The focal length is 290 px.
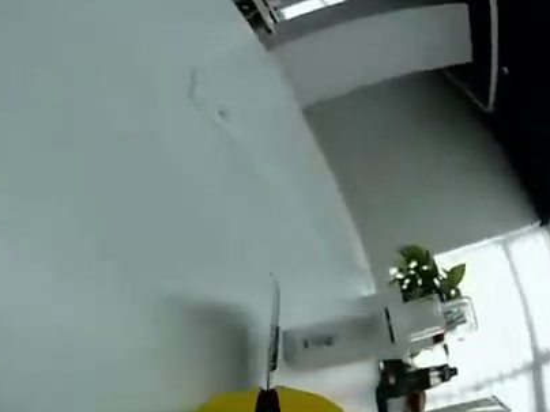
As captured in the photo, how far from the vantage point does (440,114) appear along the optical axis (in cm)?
281.0

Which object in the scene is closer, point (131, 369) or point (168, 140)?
point (131, 369)

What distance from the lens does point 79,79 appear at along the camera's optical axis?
0.557 feet

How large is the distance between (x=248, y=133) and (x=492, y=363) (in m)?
2.447

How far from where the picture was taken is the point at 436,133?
2717 millimetres

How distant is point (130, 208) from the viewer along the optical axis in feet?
0.608

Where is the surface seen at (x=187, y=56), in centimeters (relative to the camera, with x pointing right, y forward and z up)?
(-12.2, 36.7, 22.3)

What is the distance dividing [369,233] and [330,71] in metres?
1.564

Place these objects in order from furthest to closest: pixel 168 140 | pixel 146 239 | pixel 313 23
pixel 313 23, pixel 168 140, pixel 146 239

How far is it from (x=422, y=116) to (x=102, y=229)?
344.0 centimetres

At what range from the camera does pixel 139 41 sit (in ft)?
0.861

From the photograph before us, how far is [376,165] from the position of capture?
9.264 ft

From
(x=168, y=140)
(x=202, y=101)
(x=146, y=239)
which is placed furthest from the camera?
(x=202, y=101)

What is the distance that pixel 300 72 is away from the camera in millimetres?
2519

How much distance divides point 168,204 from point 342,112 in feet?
11.333

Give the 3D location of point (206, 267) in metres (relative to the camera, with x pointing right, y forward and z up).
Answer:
(-0.061, 0.246, -0.053)

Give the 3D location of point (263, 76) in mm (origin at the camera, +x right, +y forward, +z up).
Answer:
(-31, 831, 403)

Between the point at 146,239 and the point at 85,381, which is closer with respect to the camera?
the point at 85,381

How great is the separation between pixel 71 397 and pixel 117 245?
0.099 m

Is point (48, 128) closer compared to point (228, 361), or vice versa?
point (48, 128)

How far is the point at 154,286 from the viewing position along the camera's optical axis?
181mm

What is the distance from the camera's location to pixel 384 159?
110.84 inches

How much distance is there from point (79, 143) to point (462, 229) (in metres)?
2.707
